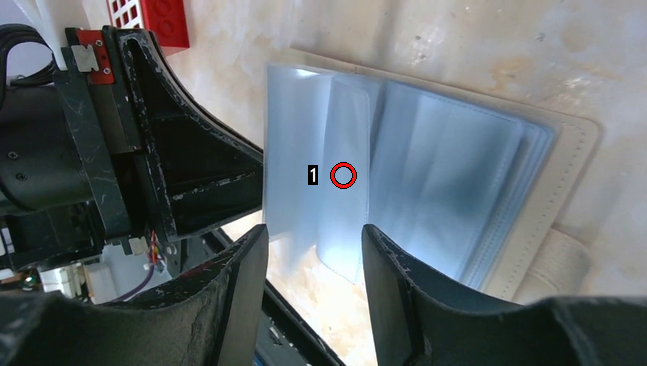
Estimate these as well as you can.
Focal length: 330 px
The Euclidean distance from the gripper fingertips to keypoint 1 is 28 millimeters.
